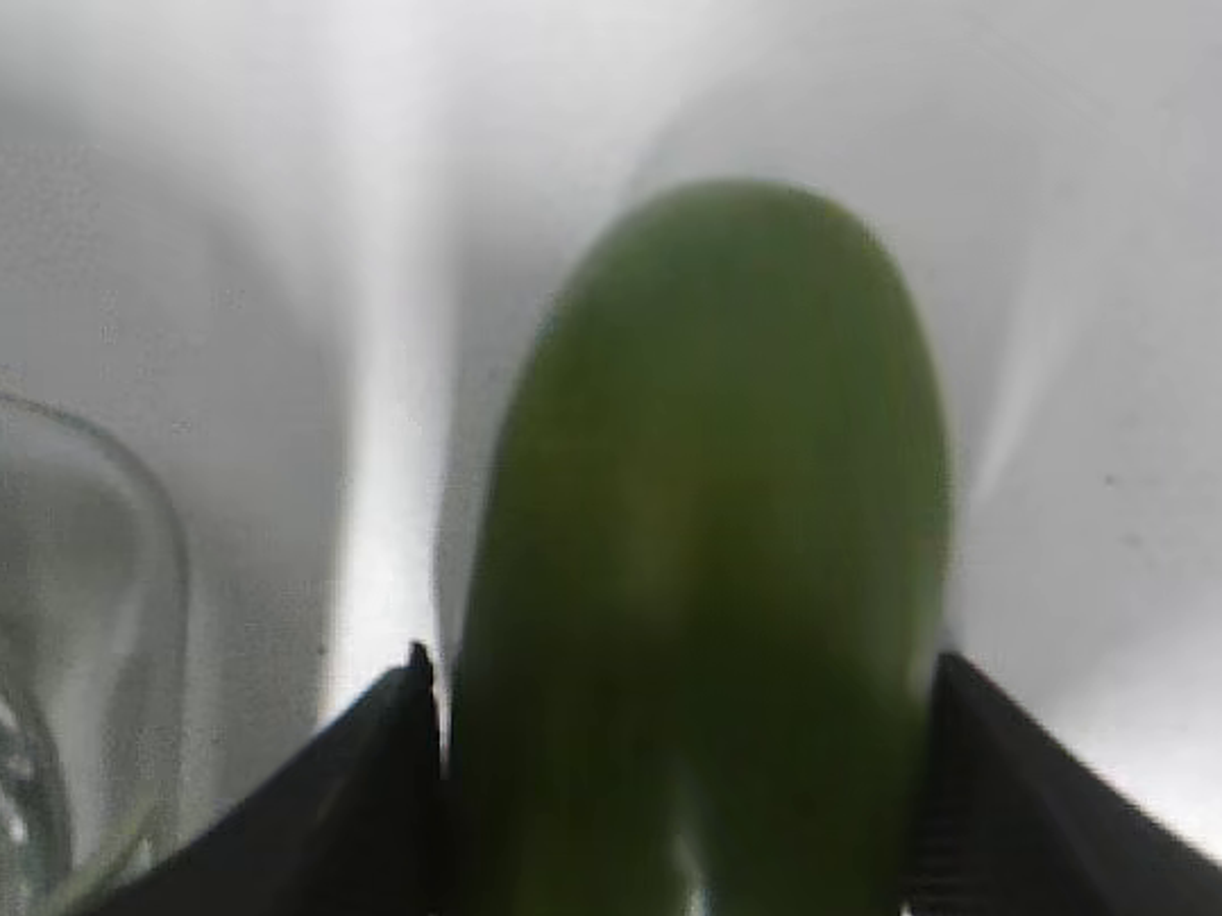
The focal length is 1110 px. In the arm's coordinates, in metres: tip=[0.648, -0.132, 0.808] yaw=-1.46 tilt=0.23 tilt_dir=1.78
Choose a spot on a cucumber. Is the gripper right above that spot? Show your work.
Cucumber: pixel (713, 565)
Going straight down, the gripper lands at: (675, 736)
Offset right in the image ≈ 0.006 m
Offset up in the image ≈ 0.030 m
Image right, in the arm's axes = (cos(yaw), sin(yaw)) = (cos(-1.46), sin(-1.46)) = (0.111, -0.994)
Image up, in the arm's axes = (-sin(yaw), cos(yaw)) = (0.994, 0.111)
Move = offset right * image right + offset up * image up = 0.006 * (0.111, -0.994) + 0.030 * (0.994, 0.111) = (0.030, -0.003) m
Target = tip + move = (0.648, -0.132) + (0.030, -0.003) = (0.678, -0.135) m
Length of the move = sqrt(0.030^2 + (-0.003)^2) = 0.030 m
Lined up (within 0.02 m)? 0.030 >= 0.02, so no
